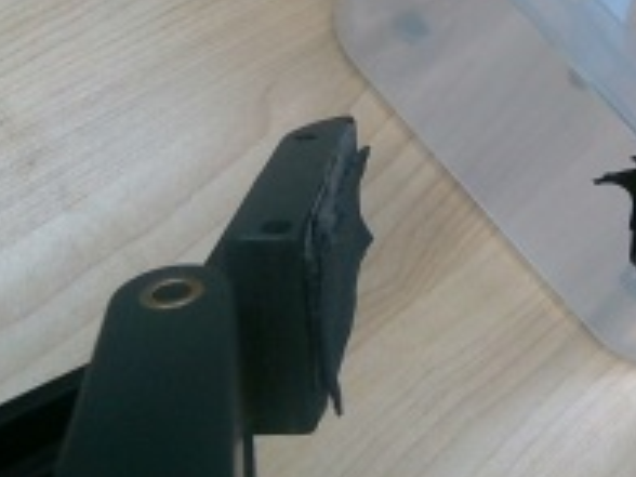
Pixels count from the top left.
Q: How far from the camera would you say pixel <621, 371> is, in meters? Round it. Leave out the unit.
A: 0.22
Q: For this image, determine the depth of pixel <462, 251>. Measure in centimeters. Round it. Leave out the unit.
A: 23
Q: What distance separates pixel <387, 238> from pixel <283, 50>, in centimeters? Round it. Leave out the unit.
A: 7
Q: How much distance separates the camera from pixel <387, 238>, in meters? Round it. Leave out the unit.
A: 0.23
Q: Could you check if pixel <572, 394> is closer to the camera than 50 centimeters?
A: yep
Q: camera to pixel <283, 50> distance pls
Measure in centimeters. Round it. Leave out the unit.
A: 24
